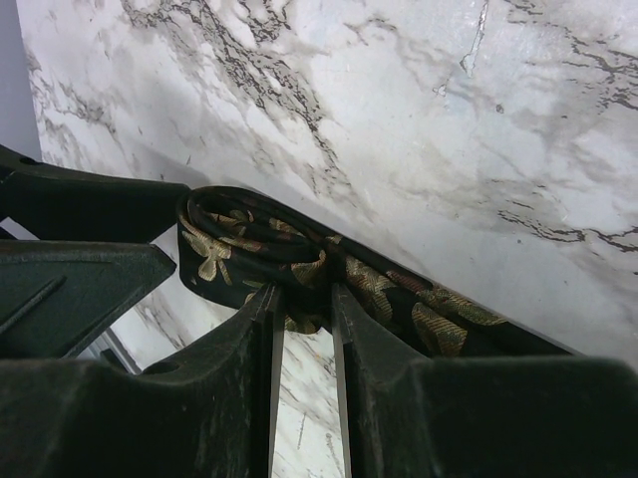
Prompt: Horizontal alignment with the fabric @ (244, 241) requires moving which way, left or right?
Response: Left.

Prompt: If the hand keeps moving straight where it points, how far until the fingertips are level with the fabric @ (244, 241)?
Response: 1 centimeter.

